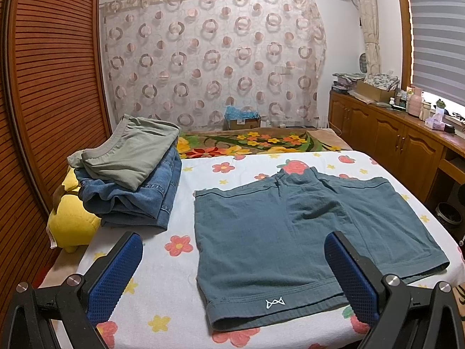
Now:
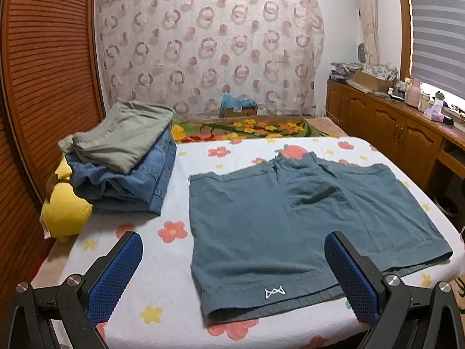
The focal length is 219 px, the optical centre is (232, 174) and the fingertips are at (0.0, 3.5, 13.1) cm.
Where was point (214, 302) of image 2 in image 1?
[218, 312]
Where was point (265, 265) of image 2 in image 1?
[267, 277]
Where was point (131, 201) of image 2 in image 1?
[139, 216]
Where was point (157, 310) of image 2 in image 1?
[165, 319]
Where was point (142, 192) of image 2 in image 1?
[149, 208]
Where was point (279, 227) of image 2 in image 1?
[281, 242]
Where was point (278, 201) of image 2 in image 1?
[280, 216]
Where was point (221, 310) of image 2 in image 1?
[225, 319]
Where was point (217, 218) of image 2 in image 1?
[221, 232]
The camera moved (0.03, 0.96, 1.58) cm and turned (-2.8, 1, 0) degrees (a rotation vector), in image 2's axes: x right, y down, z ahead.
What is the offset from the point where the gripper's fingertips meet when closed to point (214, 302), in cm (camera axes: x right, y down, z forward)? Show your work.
Same point in image 1: (218, 312)
Lens distortion: too large to triangulate
Depth: about 18.9 cm
Right of the camera: about -1.7 cm
Down from the camera: about 12.6 cm
From the fingertips = (right, down, depth) - fingertips = (-1.7, 12.6, 18.9) - (0.0, 3.5, 13.1) = (-1.7, 9.1, 5.8) cm
If I closed now, would that point be between the fingertips? no
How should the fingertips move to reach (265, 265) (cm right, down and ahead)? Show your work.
Same point in image 1: (267, 277)
Lens distortion: too large to triangulate
Depth: about 23.5 cm
Right of the camera: about 3.8 cm
Down from the camera: about 10.4 cm
From the fingertips = (right, down, depth) - fingertips = (3.8, 10.4, 23.5) - (0.0, 3.5, 13.1) = (3.8, 6.9, 10.4) cm
If I closed now, would that point be between the fingertips? no
